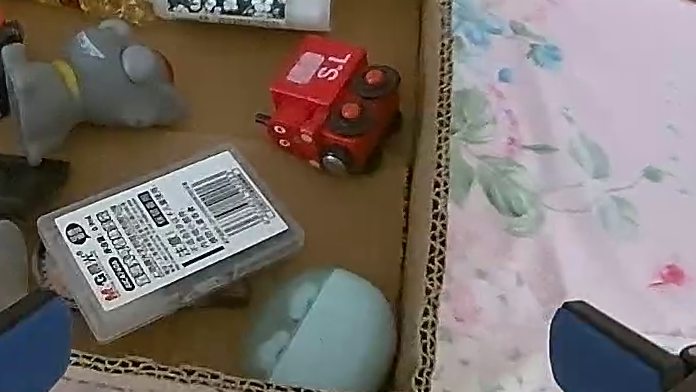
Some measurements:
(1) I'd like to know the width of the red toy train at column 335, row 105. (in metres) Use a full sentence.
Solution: Side to side, the width of the red toy train at column 335, row 105 is about 0.050 m.
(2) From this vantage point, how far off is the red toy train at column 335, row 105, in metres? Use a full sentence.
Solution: The z-distance from the camera to the red toy train at column 335, row 105 is 0.298 m.
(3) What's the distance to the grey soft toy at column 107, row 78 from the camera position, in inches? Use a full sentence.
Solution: The z-distance from the camera to the grey soft toy at column 107, row 78 is 11.5 in.
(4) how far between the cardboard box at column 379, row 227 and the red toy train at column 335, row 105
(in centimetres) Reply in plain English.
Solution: Straight-line distance, the cardboard box at column 379, row 227 to the red toy train at column 335, row 105: 5.2 cm.
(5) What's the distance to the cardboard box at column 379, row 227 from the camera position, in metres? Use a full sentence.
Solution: In this image, the depth of the cardboard box at column 379, row 227 is roughly 0.298 m.
